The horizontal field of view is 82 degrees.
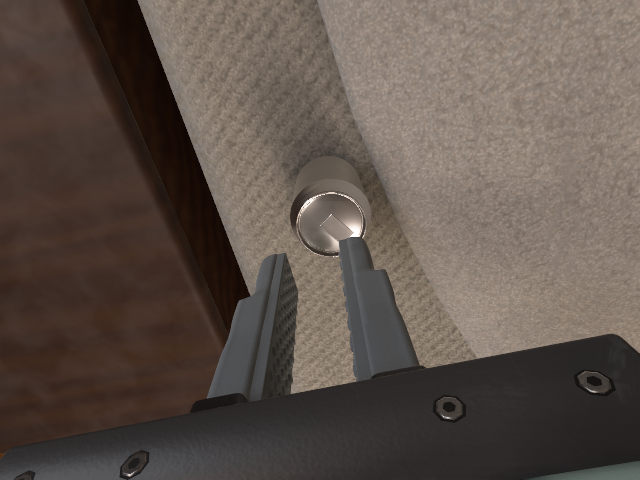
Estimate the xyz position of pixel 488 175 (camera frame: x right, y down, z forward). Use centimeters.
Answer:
(13.3, -5.1, 29.0)

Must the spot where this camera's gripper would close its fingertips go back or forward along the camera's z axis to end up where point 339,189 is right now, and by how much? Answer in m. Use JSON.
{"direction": "forward", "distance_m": 0.126}

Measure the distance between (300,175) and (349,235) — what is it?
88 mm

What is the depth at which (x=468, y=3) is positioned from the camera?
0.785ft

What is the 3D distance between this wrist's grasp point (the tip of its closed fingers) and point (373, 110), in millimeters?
178

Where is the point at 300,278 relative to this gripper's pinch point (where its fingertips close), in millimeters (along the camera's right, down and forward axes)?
(-22, 34, 279)

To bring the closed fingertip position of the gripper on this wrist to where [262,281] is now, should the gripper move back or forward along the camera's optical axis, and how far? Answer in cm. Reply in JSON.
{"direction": "back", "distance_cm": 2.2}

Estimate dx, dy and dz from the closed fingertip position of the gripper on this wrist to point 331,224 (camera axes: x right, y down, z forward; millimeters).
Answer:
(10, -23, 134)

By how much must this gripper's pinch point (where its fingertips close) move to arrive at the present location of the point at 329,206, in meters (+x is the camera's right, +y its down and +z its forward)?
(0.008, -0.037, 0.129)

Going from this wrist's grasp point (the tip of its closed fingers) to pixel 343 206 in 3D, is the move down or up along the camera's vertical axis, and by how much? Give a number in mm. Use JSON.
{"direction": "up", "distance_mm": 37}

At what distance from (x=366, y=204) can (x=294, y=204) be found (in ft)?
0.186

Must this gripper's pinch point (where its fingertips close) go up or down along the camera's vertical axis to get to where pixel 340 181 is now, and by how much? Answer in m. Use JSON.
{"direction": "up", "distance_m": 0.056}

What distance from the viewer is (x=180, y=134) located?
1.663 ft

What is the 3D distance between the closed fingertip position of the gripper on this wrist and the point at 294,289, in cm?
1.4

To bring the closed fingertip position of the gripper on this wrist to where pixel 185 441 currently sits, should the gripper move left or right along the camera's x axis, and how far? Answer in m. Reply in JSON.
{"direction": "left", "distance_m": 0.021}

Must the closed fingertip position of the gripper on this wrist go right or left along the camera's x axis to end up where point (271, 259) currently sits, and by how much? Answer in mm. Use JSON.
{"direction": "left", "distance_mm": 18}

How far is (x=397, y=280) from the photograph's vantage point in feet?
1.422

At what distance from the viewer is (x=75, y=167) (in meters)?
0.355

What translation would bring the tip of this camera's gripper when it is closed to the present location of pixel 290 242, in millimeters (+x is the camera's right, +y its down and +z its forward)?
(-32, -8, 259)

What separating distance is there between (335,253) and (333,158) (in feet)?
0.336
